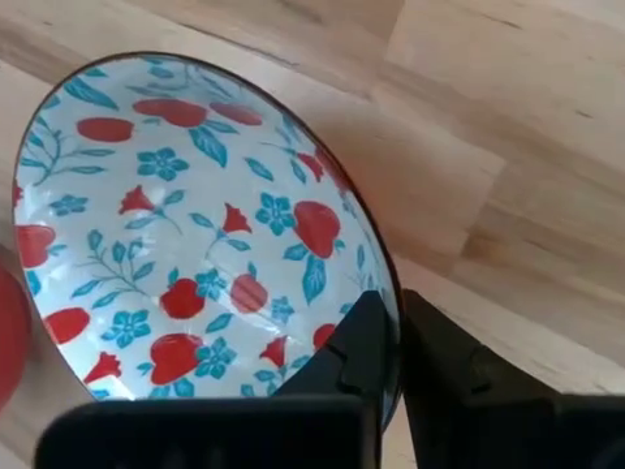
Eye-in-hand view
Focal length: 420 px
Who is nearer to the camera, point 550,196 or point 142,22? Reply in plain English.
Should be point 550,196.
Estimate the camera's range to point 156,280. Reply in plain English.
155mm.
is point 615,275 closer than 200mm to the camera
yes
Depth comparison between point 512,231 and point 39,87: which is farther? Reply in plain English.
I'd go with point 39,87.
